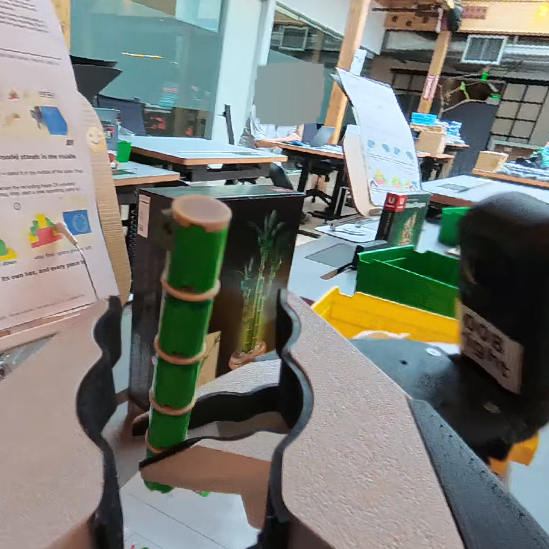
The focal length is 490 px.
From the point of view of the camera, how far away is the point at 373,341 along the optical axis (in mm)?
256

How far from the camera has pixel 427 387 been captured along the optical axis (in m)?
0.228

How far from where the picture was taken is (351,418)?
88 mm

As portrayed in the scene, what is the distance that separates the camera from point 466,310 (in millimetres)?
236

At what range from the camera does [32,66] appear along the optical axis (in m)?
0.445

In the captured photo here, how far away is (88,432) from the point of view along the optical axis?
0.261ft
